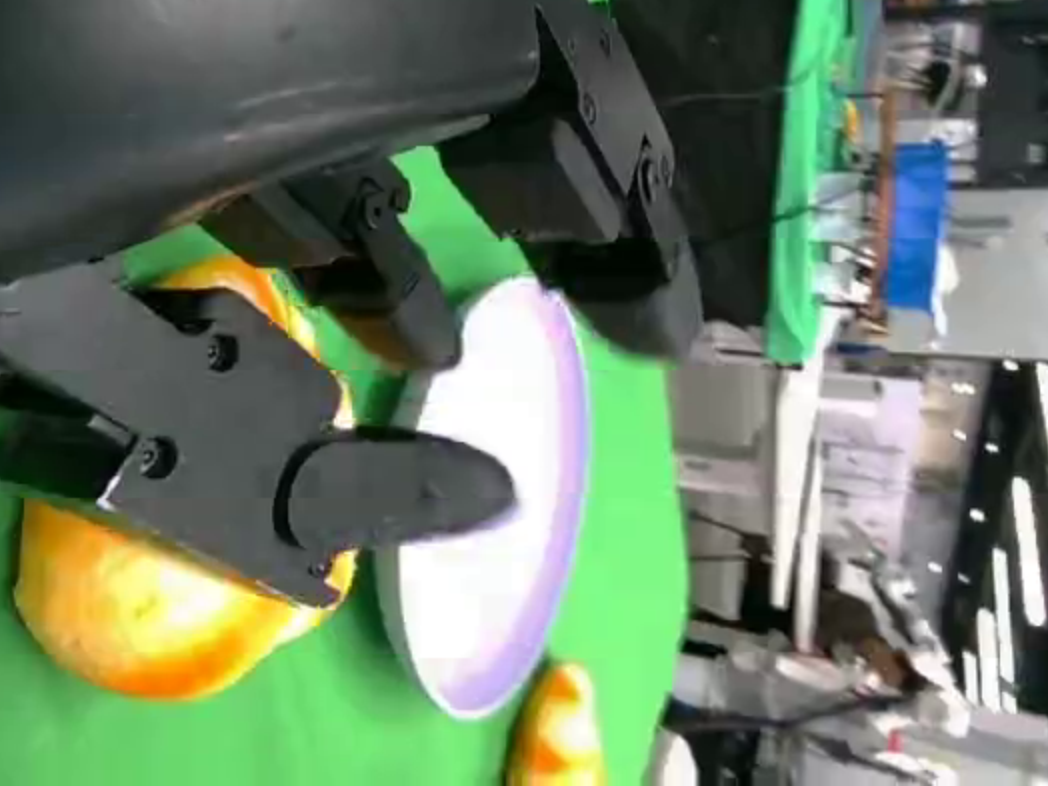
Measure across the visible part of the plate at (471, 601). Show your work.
True size: about 18.8 cm
Opposite edges: (453, 715), (516, 280)
Size in pixels = sqrt((516 - 453)^2 + (715 - 280)^2) = 440 px
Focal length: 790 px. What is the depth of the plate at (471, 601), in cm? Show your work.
Distance from the camera = focal length * true size / size in pixels = 790 * 18.8 / 440 = 33.8 cm
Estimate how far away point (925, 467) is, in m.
5.706
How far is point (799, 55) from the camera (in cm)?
92.1
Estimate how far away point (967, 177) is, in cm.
228.1
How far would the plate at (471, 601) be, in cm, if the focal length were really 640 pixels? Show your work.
Distance from the camera = focal length * true size / size in pixels = 640 * 18.8 / 440 = 27.3 cm
